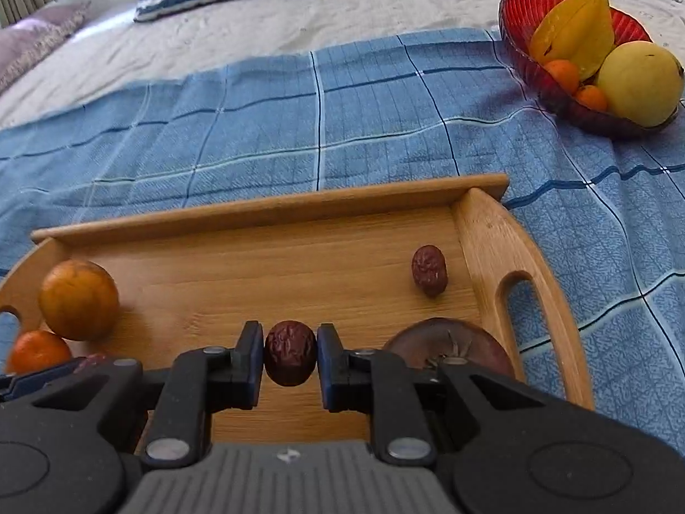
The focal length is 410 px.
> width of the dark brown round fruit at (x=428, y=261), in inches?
0.7 in
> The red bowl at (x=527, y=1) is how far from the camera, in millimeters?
337 mm
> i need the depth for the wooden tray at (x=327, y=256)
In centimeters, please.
25.3 cm
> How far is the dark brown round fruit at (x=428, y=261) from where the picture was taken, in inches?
8.4 in
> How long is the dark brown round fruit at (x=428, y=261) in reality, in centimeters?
2.9 cm
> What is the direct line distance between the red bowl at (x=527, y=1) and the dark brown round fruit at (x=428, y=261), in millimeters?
338 mm
